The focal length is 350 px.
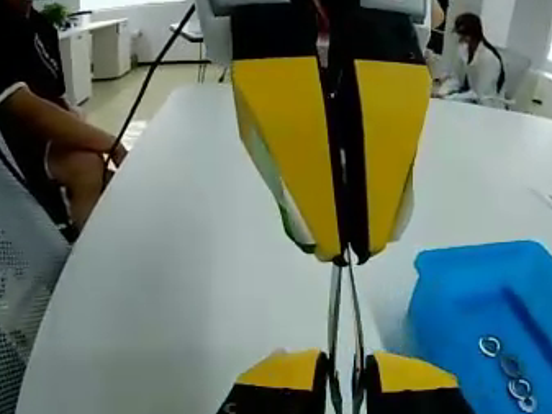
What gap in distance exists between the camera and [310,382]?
0.083m

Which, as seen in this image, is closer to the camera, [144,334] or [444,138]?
[144,334]

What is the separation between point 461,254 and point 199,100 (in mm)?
560

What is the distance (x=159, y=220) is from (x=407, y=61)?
0.936ft

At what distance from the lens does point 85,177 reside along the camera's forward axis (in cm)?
71.6

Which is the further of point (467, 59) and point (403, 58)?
point (467, 59)

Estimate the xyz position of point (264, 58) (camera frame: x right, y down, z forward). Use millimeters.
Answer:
(-4, -36, 79)

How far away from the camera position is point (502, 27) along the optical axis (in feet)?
9.953

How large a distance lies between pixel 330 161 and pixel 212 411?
168mm

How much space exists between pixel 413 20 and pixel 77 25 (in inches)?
182.77

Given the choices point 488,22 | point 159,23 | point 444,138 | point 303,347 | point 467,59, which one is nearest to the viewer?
point 303,347

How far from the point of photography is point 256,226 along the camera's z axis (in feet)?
1.048

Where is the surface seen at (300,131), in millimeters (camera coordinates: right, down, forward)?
(5, -16, 74)

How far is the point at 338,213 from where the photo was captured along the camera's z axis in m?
0.072

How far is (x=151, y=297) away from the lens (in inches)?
9.52

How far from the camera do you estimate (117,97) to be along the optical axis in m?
3.109

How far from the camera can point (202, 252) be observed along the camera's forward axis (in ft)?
0.939
